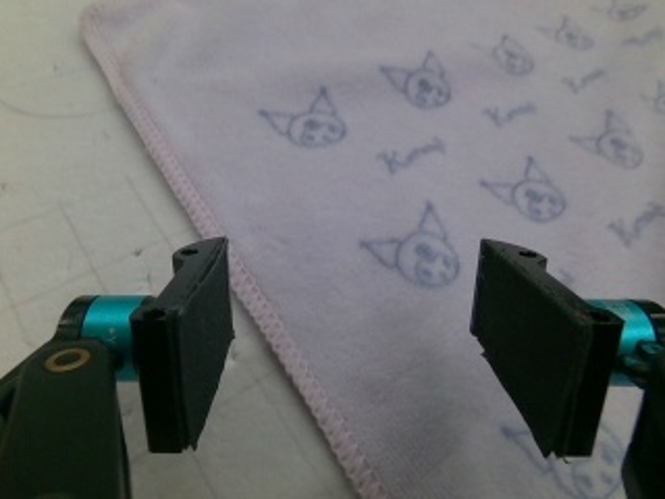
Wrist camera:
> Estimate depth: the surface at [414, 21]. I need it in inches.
9in
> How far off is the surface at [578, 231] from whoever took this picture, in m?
0.16m
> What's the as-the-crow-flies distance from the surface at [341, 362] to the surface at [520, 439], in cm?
5cm
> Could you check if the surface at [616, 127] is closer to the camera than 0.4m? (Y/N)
Y
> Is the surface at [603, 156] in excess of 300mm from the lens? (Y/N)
N
